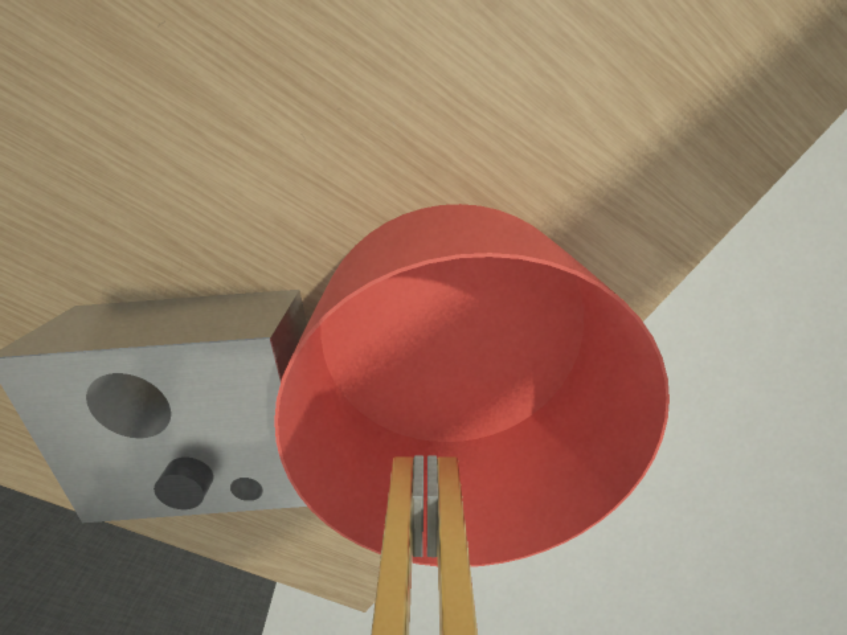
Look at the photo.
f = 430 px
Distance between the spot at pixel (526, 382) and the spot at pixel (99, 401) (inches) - 9 in
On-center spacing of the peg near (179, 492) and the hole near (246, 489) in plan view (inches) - 1 in
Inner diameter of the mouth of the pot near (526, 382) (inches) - 6 in
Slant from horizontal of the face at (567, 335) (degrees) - 0 deg
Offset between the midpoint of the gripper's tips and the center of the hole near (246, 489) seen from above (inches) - 5 in
